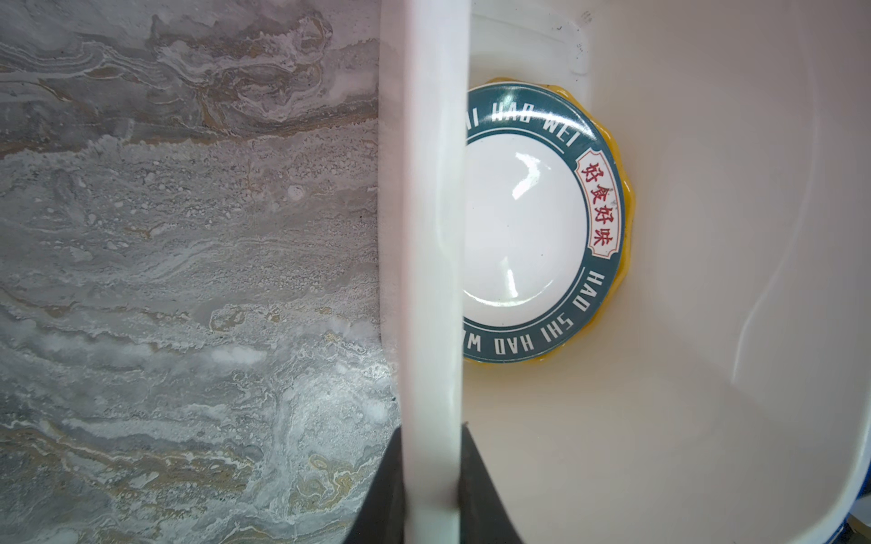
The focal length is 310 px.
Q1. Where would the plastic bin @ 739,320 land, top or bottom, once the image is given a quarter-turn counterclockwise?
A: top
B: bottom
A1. A

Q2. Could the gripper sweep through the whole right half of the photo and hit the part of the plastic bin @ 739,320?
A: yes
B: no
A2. A

